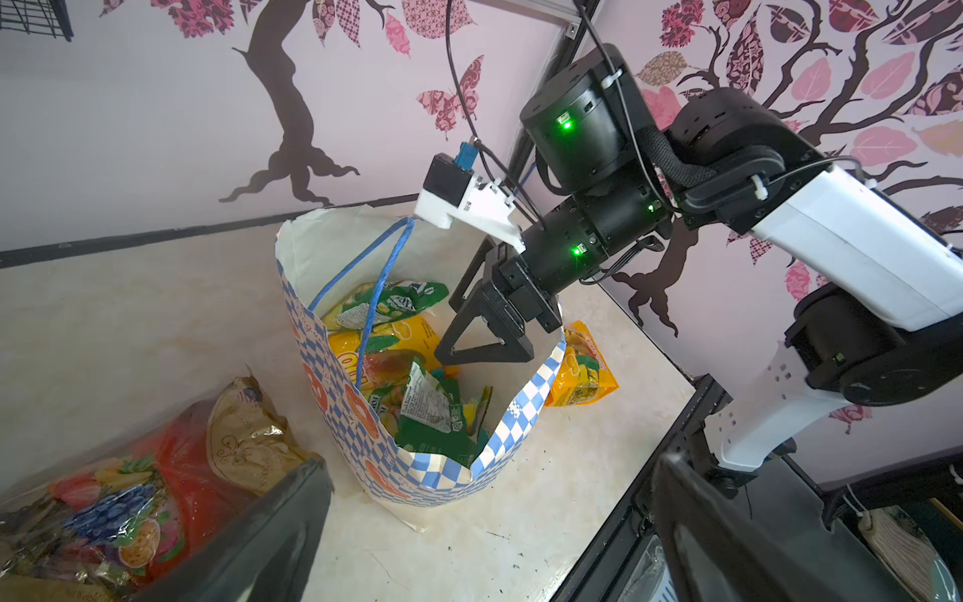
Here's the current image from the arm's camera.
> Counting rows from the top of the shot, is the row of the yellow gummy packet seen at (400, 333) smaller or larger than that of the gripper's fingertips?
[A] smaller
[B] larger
A
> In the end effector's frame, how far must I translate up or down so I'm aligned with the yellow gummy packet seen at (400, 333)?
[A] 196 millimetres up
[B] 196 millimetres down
B
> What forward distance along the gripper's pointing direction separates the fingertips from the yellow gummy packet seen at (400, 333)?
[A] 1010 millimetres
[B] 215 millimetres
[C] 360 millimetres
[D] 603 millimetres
C
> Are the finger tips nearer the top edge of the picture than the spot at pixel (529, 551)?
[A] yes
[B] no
A
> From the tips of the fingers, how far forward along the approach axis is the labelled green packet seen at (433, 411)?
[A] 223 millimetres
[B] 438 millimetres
A
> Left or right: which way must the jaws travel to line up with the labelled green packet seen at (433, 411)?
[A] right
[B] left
B
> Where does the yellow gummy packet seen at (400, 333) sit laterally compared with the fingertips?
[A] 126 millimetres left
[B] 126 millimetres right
A
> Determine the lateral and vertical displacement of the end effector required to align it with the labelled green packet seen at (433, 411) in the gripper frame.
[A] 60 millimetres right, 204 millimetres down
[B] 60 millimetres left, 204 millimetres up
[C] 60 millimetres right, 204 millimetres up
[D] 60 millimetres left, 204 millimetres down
D
